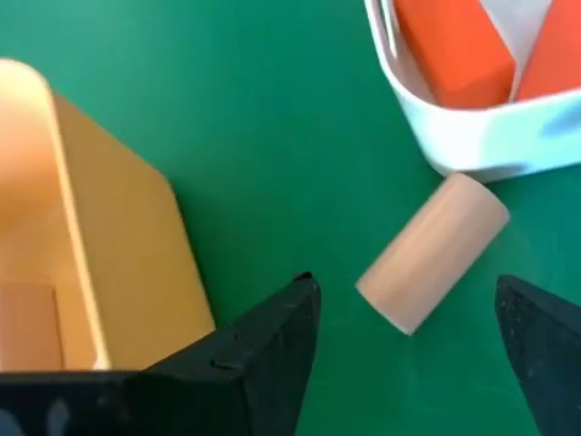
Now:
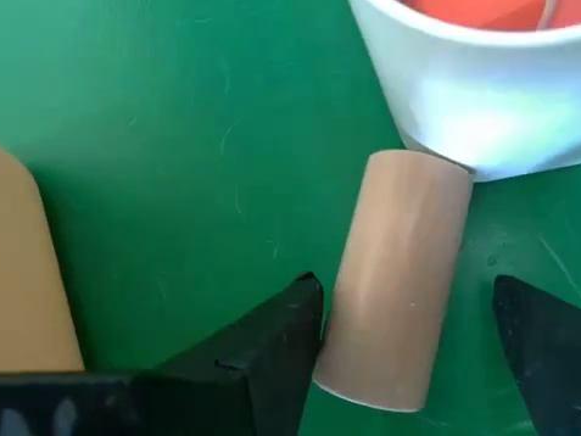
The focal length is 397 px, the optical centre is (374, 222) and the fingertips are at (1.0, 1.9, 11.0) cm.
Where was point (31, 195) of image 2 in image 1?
[171, 205]
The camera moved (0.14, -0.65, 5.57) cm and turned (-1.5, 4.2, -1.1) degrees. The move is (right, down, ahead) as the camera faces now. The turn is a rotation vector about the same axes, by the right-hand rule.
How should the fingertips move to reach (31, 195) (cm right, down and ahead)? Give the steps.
Same point in image 1: (171, 205)
Lens distortion: small
Corrected for the turn = (171, 205) rotated by (1.5, -4.2, 1.1) degrees = (133, 189)
Shift in x = 133 − 31 = 102 px
Pixels from centre = 133 − 374 = -241 px
Depth = (focal length × move right − pixels from centre × move ahead) ÷ shift = (397 × 0.14 − (-241) × 5.57) ÷ 102 = (55.58 − (-1342.37)) ÷ 102 = 1397.95 ÷ 102 = 13.7 cm
Right of the camera ≈ -12.0 cm
Down from the camera ≈ -0.9 cm
Offset = (right, down, depth) − fingertips = (-12.0, -0.9, 13.7) − (1.0, 1.9, 11.0) = (-13.0, -2.8, 2.7) cm
Between the fingers? no
